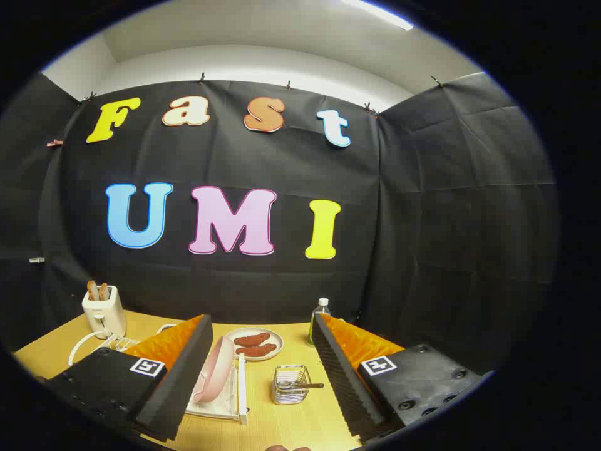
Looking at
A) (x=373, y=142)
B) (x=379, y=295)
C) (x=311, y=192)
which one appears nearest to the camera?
(x=311, y=192)

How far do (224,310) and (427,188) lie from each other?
1125 millimetres

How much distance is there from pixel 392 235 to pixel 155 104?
139.1cm

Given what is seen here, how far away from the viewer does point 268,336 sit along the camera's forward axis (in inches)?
23.51

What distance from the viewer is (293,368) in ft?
1.468

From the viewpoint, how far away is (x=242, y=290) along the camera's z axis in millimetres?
758

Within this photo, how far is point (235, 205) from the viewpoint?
759 mm

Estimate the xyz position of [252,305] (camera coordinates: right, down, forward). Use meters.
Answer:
(-0.189, 0.383, 0.771)

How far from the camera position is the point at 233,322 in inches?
29.03

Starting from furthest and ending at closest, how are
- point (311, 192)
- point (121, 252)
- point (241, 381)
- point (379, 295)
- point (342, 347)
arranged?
1. point (379, 295)
2. point (311, 192)
3. point (121, 252)
4. point (241, 381)
5. point (342, 347)

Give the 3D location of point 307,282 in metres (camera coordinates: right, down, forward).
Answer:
(0.034, 0.286, 0.868)

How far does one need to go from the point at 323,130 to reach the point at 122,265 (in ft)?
3.812

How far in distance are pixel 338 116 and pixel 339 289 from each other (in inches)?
41.26

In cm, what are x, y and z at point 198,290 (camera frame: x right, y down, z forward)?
(-39.0, 29.5, 69.1)

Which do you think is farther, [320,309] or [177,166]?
[177,166]

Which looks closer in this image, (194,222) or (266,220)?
(194,222)

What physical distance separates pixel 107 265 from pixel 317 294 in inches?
36.89

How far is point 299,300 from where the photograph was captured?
2.794 ft

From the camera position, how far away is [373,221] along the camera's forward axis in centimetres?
103.1

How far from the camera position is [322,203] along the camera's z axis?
2.982 ft

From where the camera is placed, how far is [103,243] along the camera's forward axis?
534mm

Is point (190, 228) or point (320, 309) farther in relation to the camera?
point (190, 228)

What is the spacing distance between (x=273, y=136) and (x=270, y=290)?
771 millimetres
